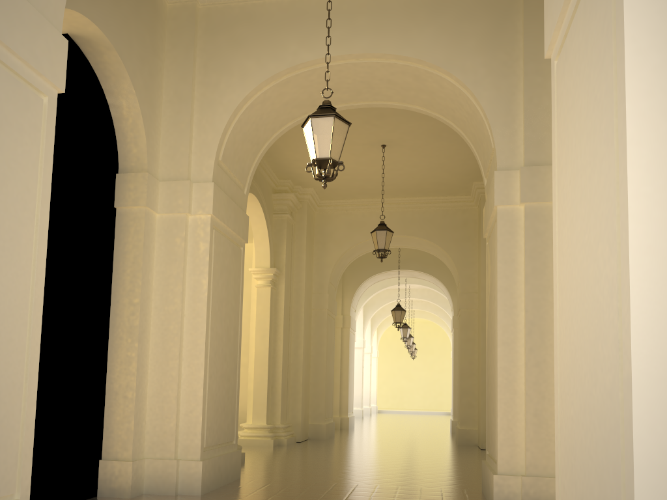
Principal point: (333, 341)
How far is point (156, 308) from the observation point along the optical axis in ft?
24.0

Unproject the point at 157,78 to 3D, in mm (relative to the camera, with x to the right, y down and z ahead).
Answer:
(-2290, -3414, 7414)

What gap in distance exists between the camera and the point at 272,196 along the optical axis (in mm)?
14262

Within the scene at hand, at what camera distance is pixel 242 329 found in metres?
20.8

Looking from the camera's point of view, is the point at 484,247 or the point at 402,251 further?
the point at 402,251

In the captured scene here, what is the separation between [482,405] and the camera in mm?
13861

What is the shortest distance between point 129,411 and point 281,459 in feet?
14.5

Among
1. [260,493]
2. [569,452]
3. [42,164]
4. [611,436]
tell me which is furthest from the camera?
[260,493]

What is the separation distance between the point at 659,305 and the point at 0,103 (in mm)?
4084

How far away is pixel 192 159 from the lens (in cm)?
753

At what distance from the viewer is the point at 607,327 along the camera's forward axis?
2.51 m

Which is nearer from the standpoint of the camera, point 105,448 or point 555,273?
point 555,273

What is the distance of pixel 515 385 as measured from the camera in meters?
6.59

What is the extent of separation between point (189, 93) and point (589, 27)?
19.4 ft

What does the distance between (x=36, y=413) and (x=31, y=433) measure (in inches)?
76.9

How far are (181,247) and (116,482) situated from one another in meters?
3.00

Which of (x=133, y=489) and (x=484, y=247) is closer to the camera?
(x=133, y=489)

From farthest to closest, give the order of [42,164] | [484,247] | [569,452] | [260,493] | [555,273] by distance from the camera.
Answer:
[484,247]
[260,493]
[42,164]
[555,273]
[569,452]

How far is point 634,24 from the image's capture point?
91.3 inches

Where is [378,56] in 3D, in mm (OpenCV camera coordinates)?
(571, -3641, 7294)

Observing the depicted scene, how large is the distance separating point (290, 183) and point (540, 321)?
9409 mm

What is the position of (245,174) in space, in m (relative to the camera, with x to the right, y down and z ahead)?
(-1.32, -2.50, 8.59)

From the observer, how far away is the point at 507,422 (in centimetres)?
657
